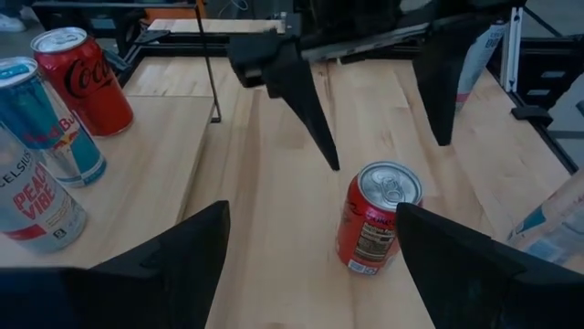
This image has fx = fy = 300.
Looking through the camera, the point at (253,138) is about 46.3 cm away.
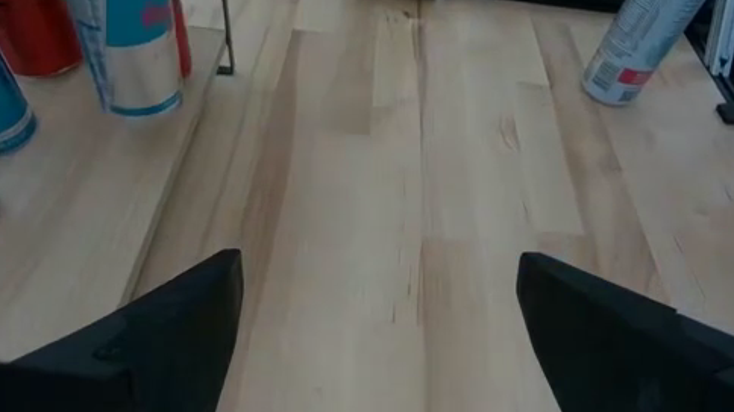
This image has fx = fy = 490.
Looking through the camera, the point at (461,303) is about 35.1 cm away.
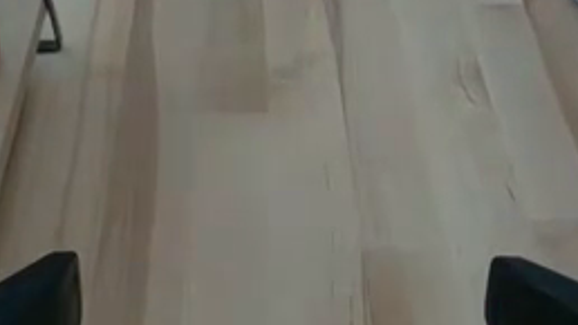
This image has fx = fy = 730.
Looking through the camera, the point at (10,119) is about 38.2 cm away.
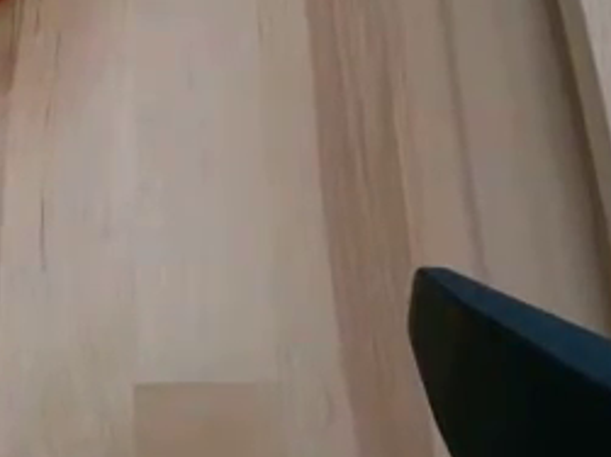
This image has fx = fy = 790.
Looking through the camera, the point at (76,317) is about 25.8 cm away.
